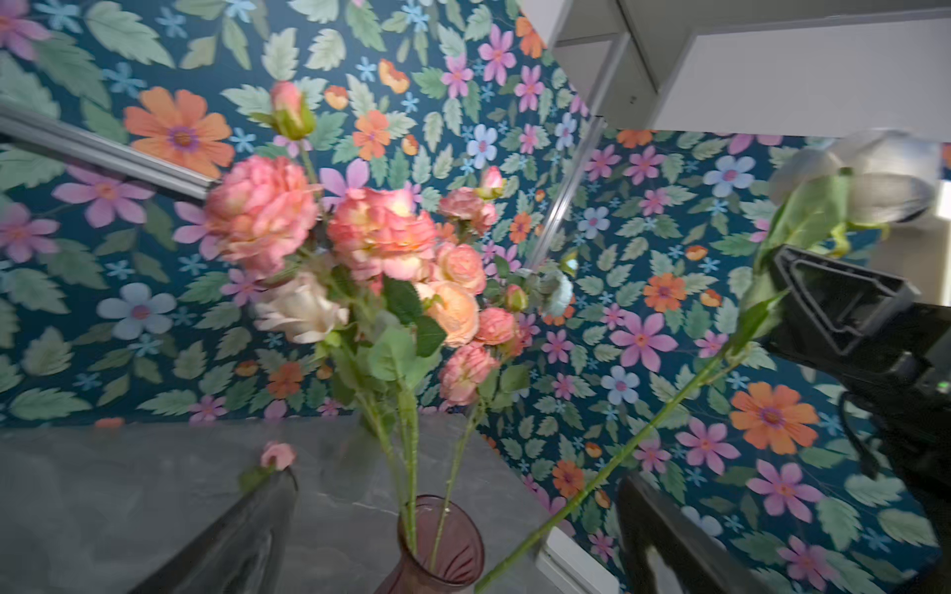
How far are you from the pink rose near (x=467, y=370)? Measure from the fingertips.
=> About 28.9cm.
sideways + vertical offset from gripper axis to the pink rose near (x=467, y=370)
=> Right by 0.8cm / down by 15.3cm.
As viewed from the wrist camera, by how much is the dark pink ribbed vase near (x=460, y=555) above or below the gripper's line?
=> Down by 31.2cm.
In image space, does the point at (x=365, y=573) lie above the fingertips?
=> No.
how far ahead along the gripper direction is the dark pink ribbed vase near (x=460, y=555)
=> About 14.3cm.
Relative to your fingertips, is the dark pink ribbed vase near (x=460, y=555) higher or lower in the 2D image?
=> Lower.
